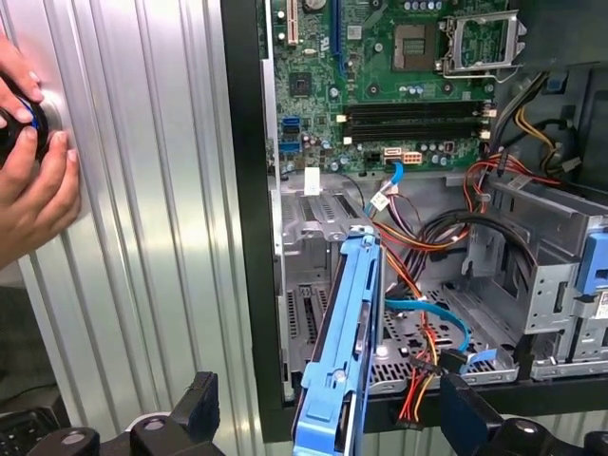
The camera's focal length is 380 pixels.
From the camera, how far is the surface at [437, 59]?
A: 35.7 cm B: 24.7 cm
A
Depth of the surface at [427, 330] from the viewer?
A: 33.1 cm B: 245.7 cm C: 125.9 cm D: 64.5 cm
A
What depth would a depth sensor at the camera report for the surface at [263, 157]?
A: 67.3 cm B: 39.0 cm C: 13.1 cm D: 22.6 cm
D
